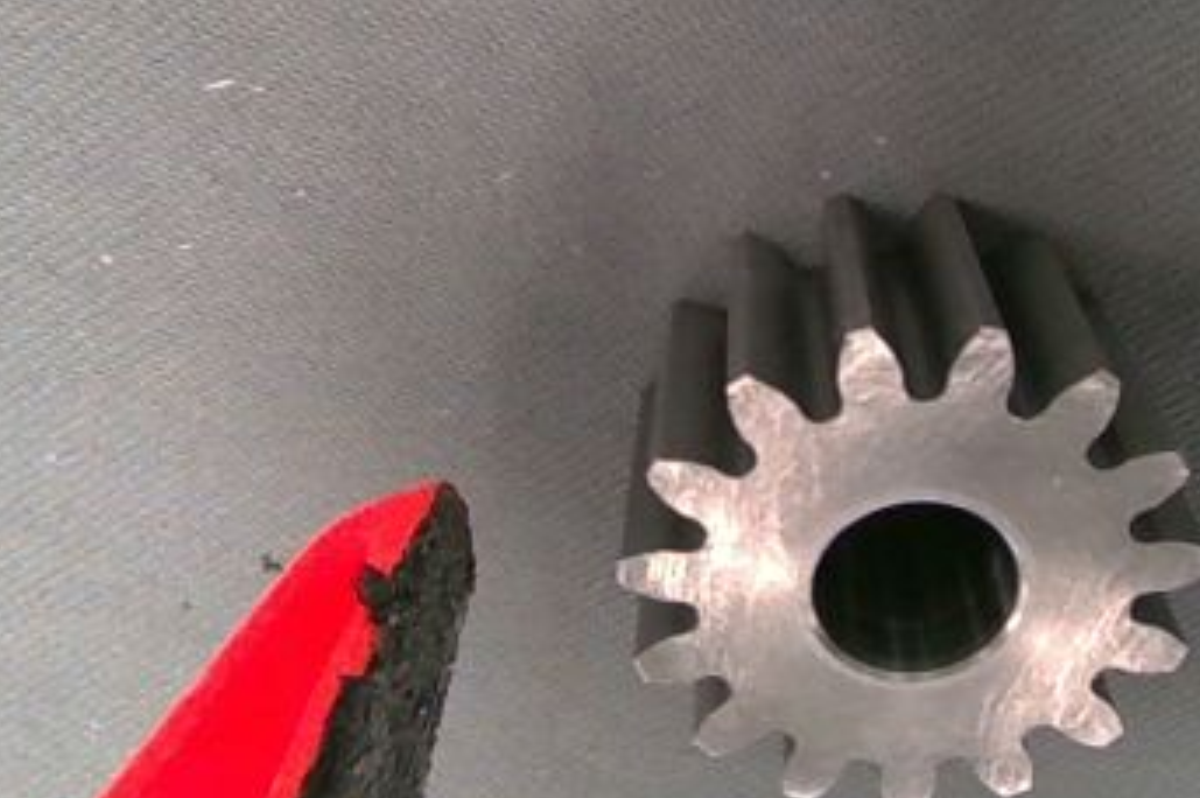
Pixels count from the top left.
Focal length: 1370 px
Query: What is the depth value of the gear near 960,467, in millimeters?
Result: About 92mm.
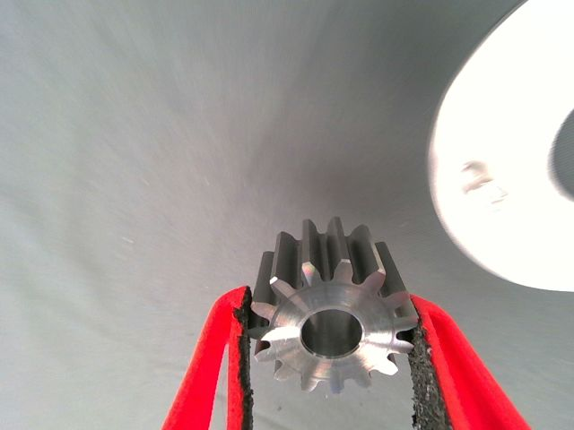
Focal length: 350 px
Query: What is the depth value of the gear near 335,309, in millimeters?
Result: About 87mm.
